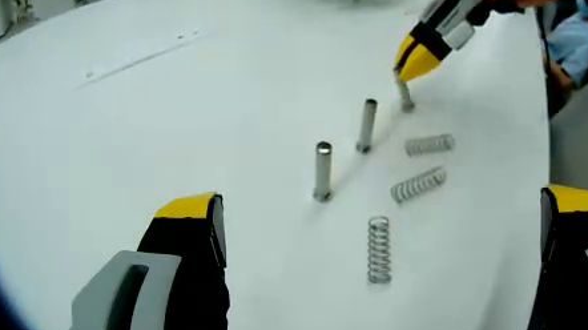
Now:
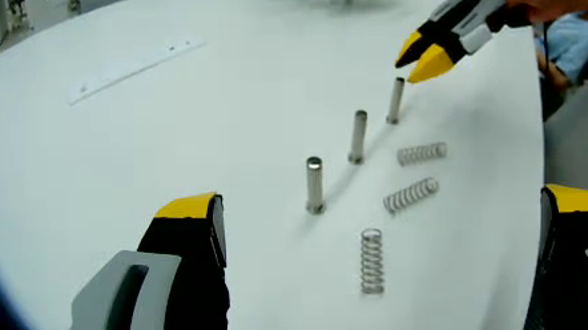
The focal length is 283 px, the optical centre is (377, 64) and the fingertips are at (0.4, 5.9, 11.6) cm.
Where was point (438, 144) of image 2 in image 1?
[445, 136]
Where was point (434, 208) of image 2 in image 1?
[441, 198]
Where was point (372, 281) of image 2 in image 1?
[379, 270]
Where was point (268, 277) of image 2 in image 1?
[273, 264]
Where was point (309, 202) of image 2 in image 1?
[316, 190]
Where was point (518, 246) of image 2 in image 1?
[522, 238]
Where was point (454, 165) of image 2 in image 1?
[461, 157]
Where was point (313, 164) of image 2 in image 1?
[323, 148]
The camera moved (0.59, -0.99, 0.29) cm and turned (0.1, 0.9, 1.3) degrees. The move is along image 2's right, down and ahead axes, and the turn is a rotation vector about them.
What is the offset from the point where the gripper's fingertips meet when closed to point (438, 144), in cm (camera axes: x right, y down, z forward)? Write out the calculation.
In image 1: (445, 136)
Lens distortion: small
With the camera's turn undone = (445, 136) rotated by (-0.1, -0.9, -1.3) degrees = (442, 135)
Shift in y = 135 − 144 = -9 px, too small to triangulate
Depth ≈ 30.5 cm
Right of the camera ≈ 6.8 cm
Down from the camera ≈ 9.0 cm
Offset = (right, down, depth) − fingertips = (6.8, 9.0, 30.5) − (0.4, 5.9, 11.6) = (6.4, 3.1, 18.9) cm
Is that point where the fingertips would close? no
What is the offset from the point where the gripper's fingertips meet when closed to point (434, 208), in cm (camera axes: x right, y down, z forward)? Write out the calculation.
In image 1: (441, 198)
Lens distortion: too large to triangulate
Depth ≈ 23.2 cm
Right of the camera ≈ 5.2 cm
Down from the camera ≈ 13.2 cm
Offset = (right, down, depth) − fingertips = (5.2, 13.2, 23.2) − (0.4, 5.9, 11.6) = (4.8, 7.3, 11.6) cm
Is that point where the fingertips would close? no
